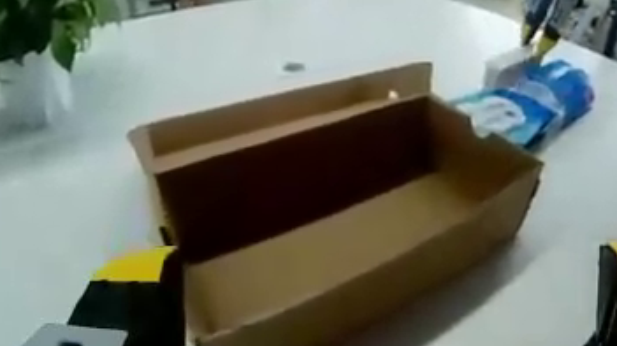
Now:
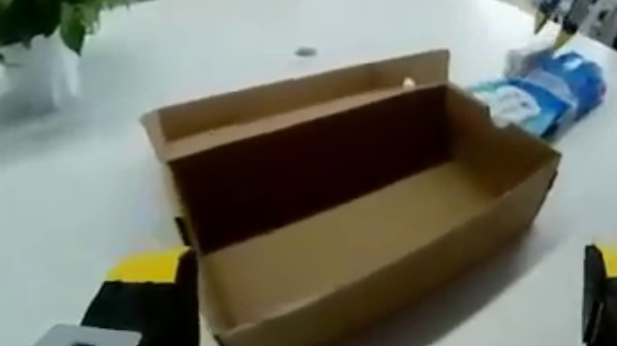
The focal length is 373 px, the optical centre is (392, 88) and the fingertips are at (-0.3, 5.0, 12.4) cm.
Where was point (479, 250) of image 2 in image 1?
[459, 259]
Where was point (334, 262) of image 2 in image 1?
[316, 272]
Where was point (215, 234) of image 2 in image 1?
[200, 246]
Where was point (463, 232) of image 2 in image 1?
[443, 240]
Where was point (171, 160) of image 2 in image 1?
[157, 173]
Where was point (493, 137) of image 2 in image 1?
[474, 148]
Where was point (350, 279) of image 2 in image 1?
[326, 286]
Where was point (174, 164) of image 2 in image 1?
[161, 177]
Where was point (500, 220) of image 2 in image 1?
[482, 228]
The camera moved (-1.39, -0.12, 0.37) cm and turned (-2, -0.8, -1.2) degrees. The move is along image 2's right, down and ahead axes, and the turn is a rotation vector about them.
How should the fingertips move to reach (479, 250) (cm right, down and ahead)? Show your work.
Match in image 1: (459, 259)
Lens distortion: too large to triangulate
Depth by eye ≈ 27.2 cm
Right of the camera ≈ 7.0 cm
Down from the camera ≈ 12.9 cm
From the fingertips = (right, down, depth) − fingertips = (7.0, 12.9, 27.2) − (-0.3, 5.0, 12.4) = (7.3, 7.9, 14.8) cm
Would the fingertips close on that exact spot? no
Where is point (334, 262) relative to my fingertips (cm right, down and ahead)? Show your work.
Match in image 1: (316, 272)
Lens distortion: too large to triangulate
Depth by eye ≈ 28.2 cm
Right of the camera ≈ -4.7 cm
Down from the camera ≈ 14.4 cm
From the fingertips = (right, down, depth) − fingertips = (-4.7, 14.4, 28.2) − (-0.3, 5.0, 12.4) = (-4.4, 9.4, 15.8) cm
Would the fingertips close on that exact spot? no
